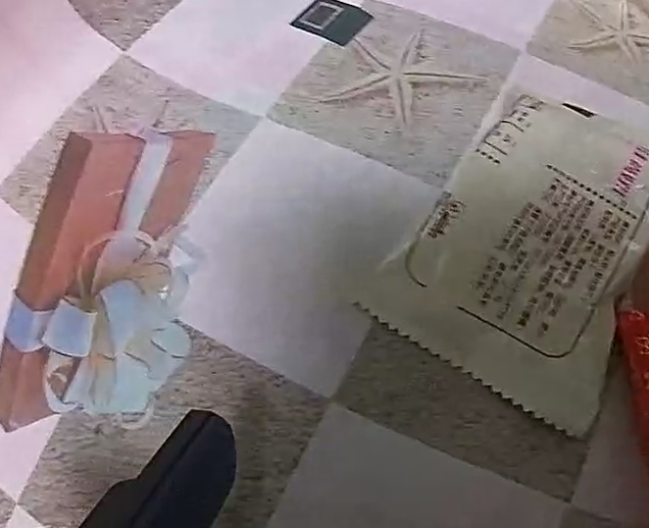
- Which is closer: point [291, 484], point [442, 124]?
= point [291, 484]
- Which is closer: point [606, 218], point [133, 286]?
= point [606, 218]
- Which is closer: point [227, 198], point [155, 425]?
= point [155, 425]
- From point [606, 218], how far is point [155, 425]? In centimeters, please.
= 12.4
